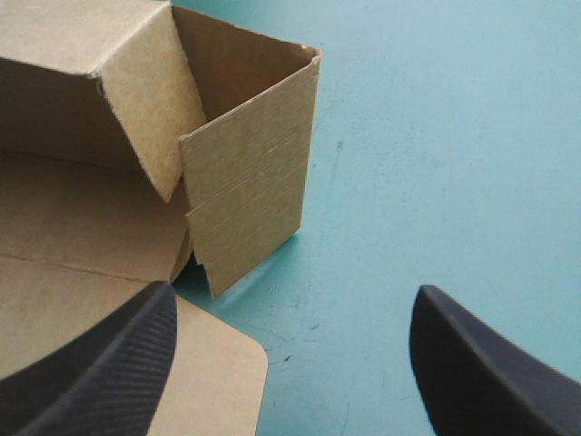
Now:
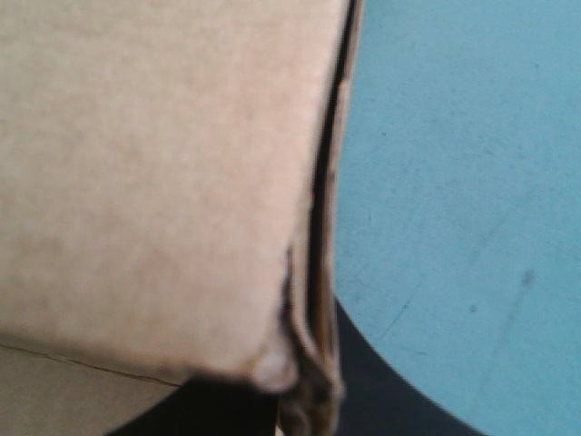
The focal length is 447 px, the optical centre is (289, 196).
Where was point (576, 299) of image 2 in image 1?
[367, 148]
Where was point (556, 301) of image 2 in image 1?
[357, 151]
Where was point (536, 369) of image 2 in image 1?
[354, 184]
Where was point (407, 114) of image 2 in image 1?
hidden
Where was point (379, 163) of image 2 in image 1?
hidden
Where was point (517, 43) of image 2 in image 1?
[309, 34]
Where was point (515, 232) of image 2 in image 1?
[328, 125]
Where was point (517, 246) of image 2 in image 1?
[331, 131]
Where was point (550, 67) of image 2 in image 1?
[330, 42]
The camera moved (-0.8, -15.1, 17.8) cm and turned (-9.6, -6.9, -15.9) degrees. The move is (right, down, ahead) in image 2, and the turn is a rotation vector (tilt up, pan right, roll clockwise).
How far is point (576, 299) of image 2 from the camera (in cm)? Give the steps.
In image 1: (367, 148)
Lens distortion: small
With the camera's turn undone = (367, 148) rotated by (9.6, 6.9, 15.9) degrees = (448, 101)
Disparity in y = 101 - 299 = -198 px
Pixels from centre = 101 - 196 = -95 px
Depth = (focal length * move down - pixels from centre * move ahead) / disparity = (447 * (-15.1) - (-95) * 17.8) / (-198) = (-6749.7 - (-1691)) / (-198) = -5058.7 / (-198) = 25.5 cm
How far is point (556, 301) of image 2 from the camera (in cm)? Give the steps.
In image 1: (357, 151)
Lens distortion: small
With the camera's turn undone = (357, 151) rotated by (9.6, 6.9, 15.9) degrees = (437, 101)
Disparity in y = 101 - 301 = -200 px
Pixels from centre = 101 - 196 = -95 px
Depth = (focal length * move down - pixels from centre * move ahead) / disparity = (447 * (-15.1) - (-95) * 17.8) / (-200) = (-6749.7 - (-1691)) / (-200) = -5058.7 / (-200) = 25.3 cm
